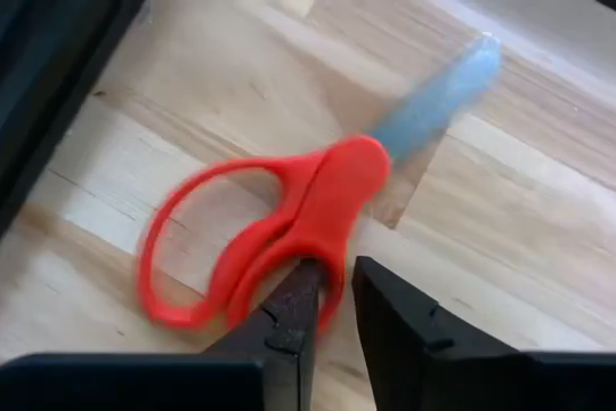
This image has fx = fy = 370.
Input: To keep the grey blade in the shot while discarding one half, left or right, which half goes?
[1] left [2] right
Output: 1
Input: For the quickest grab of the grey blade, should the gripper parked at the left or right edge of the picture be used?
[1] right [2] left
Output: 1
